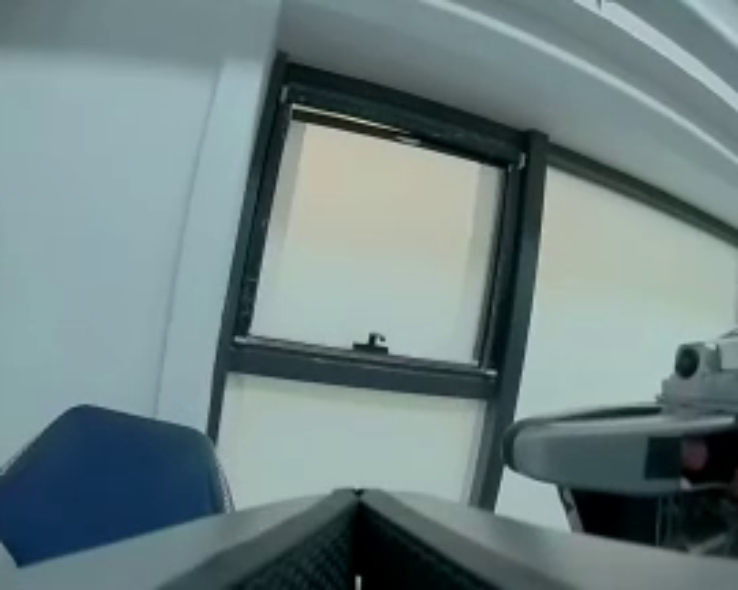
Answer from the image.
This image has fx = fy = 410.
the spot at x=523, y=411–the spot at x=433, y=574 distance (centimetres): 150.2
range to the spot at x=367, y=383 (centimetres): 123.0
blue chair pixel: x=107, y=482
